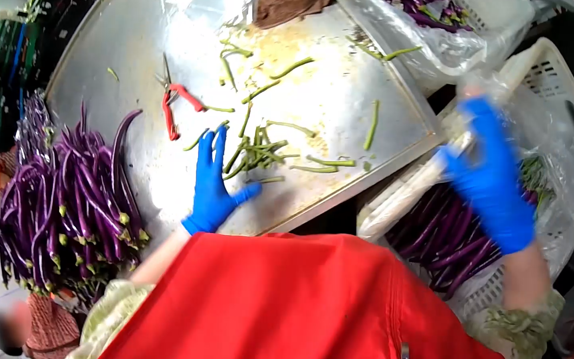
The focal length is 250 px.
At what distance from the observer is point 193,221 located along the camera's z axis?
36.4 centimetres

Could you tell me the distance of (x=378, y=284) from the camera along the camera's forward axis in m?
0.199

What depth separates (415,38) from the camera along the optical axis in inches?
13.79

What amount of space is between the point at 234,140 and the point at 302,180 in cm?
15.5

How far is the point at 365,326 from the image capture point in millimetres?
157

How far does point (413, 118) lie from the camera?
379 mm

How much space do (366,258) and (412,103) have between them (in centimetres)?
30.3

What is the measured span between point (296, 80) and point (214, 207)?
0.265 m

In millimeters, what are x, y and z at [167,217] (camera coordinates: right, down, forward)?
(-298, 92, 559)

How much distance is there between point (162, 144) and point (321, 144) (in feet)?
1.220

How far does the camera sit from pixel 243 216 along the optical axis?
0.485 meters

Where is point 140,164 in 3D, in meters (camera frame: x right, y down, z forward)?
(-0.378, -0.040, 0.553)

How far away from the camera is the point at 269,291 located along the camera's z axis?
0.154 m

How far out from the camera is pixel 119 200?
1.770 ft

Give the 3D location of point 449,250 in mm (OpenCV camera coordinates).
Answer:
(414, 179, 508)

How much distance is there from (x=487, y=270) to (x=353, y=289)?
533 millimetres

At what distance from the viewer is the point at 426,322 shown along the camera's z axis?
171 mm
